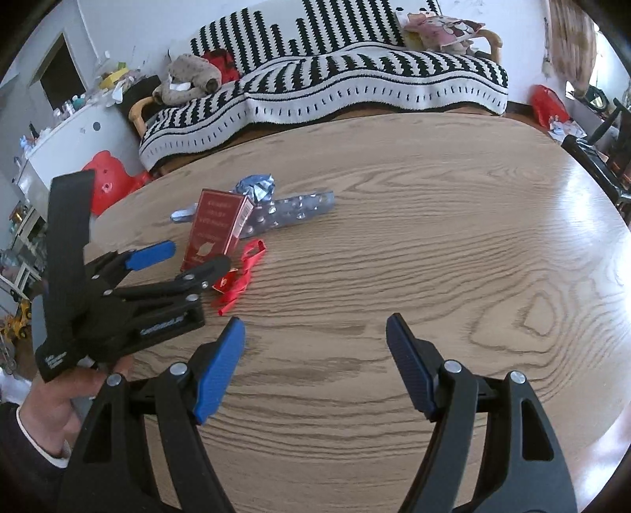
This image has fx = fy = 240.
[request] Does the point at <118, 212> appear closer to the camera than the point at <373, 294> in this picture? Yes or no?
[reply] No
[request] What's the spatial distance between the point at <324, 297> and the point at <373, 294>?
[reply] 3.9 centimeters
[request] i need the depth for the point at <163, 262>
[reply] 26.5 centimeters
